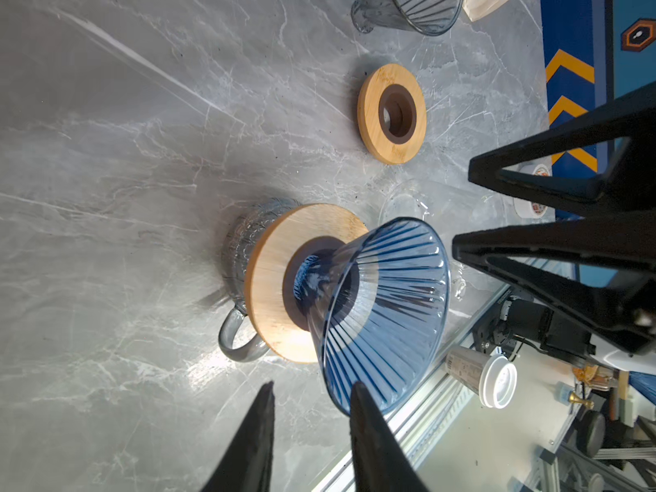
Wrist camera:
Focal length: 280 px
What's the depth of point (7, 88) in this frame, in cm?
Roughly 16.3 cm

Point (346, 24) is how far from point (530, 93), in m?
Roughly 0.421 m

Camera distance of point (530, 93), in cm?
Roughly 52.3 cm

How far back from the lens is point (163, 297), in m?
Roughly 0.227 m

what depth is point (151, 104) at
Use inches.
Roughly 8.1 in

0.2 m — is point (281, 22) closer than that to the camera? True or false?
False

